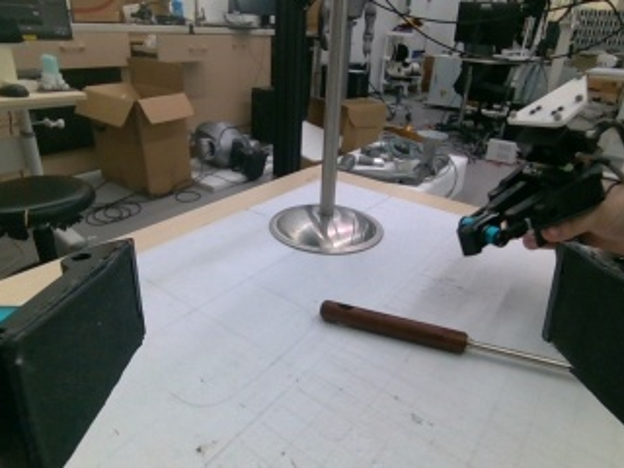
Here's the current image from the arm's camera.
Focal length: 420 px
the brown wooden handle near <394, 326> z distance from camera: 0.37 m
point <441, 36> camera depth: 3.64 m
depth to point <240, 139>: 2.60 m
